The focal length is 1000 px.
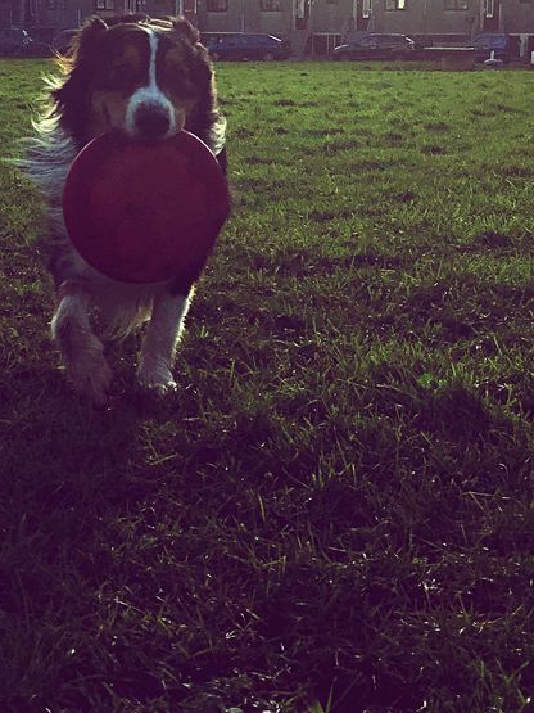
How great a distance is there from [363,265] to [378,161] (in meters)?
4.97

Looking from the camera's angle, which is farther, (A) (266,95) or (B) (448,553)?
(A) (266,95)

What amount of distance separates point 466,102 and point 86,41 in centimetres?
1490

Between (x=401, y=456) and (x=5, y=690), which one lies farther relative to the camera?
(x=401, y=456)

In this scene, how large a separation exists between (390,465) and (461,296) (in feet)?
7.88

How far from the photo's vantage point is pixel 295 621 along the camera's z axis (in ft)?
9.27

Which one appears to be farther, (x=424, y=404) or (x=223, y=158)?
(x=223, y=158)

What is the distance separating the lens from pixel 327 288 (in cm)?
594

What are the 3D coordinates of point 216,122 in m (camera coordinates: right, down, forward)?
(-0.27, -1.23, 5.17)

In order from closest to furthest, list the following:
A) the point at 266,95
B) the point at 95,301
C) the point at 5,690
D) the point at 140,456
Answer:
the point at 5,690, the point at 140,456, the point at 95,301, the point at 266,95

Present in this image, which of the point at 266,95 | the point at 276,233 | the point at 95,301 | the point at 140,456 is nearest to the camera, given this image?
the point at 140,456

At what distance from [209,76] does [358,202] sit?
3.87 meters

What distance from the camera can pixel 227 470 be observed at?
3638mm

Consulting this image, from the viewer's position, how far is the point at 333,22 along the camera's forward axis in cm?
5878

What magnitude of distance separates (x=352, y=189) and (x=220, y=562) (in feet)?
22.0

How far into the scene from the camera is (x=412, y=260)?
6.71m

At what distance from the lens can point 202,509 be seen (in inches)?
133

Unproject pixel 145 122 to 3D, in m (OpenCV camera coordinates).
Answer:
(-0.53, -1.02, 4.25)

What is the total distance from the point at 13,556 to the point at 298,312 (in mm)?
2741

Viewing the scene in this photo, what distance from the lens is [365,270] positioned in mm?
6369

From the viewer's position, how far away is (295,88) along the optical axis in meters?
21.7

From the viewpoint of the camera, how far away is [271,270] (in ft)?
21.0

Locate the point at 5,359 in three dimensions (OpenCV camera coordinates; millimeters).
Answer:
(-1243, 6, 4739)
